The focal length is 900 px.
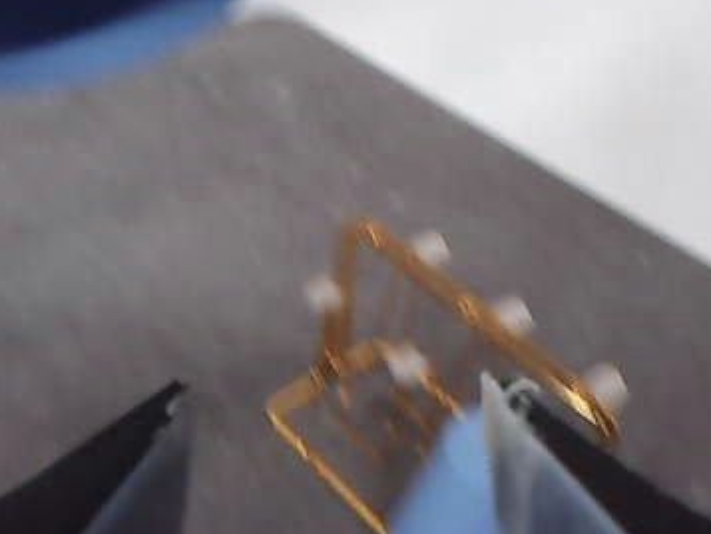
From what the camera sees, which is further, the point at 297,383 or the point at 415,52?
the point at 415,52

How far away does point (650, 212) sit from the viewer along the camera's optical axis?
0.940 meters

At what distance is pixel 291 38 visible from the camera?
1.142 meters

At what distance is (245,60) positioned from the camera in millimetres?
1083

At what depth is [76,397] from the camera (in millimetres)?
672

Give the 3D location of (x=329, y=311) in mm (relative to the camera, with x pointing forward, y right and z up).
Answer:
(618, -18, -31)

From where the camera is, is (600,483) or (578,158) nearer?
(600,483)

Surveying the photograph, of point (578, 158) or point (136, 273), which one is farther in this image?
point (578, 158)

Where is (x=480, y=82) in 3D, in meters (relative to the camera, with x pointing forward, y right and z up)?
(1.029, 0.145, 0.213)

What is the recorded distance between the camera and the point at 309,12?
1181 millimetres

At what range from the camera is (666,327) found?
82.5cm

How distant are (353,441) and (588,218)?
40.1cm

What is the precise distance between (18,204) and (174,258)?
156 millimetres

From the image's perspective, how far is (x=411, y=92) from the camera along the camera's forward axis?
1.084 metres

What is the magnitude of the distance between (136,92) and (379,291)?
0.388 m

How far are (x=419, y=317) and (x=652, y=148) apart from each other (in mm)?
317

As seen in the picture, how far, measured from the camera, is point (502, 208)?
0.929 m

